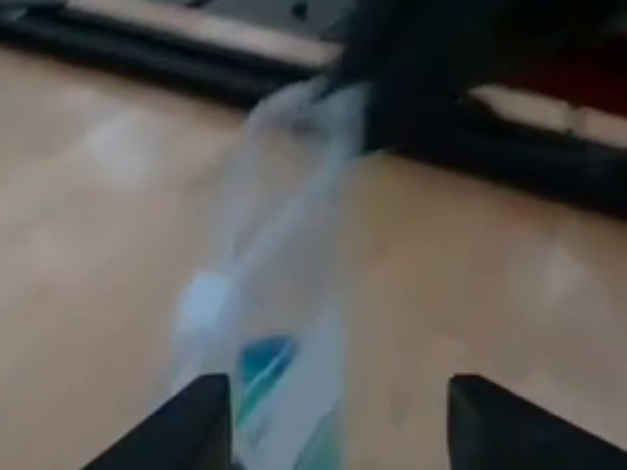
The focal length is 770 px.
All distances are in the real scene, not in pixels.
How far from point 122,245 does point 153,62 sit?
0.752 feet

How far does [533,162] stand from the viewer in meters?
0.52

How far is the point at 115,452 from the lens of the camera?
7.7 centimetres

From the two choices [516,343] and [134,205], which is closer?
[516,343]

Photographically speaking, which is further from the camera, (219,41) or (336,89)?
(219,41)

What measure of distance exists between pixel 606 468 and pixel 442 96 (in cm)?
11.8

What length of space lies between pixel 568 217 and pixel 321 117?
1.177 feet

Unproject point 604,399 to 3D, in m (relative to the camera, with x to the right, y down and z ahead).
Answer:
(0.134, 0.076, 0.358)

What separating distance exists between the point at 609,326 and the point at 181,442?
36.9 centimetres

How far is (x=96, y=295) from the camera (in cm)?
36.7

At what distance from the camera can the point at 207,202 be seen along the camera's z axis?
45.4 centimetres

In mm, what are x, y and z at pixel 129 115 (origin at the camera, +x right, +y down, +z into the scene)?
(-131, -84, 541)

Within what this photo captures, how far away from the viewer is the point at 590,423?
34.2 cm

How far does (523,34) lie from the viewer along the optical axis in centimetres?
17.9

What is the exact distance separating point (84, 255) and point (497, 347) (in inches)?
8.42

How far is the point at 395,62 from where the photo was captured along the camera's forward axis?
0.583 feet

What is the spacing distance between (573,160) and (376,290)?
0.659 ft

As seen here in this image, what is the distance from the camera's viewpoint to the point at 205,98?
1.904 feet

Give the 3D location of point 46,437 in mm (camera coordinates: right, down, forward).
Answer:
(-104, 79, 288)

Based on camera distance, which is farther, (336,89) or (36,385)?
(36,385)

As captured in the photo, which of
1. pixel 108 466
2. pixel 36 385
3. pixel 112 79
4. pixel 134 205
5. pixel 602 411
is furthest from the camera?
pixel 112 79

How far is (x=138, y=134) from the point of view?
51.8 centimetres

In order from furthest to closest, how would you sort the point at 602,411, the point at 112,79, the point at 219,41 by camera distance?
the point at 219,41, the point at 112,79, the point at 602,411
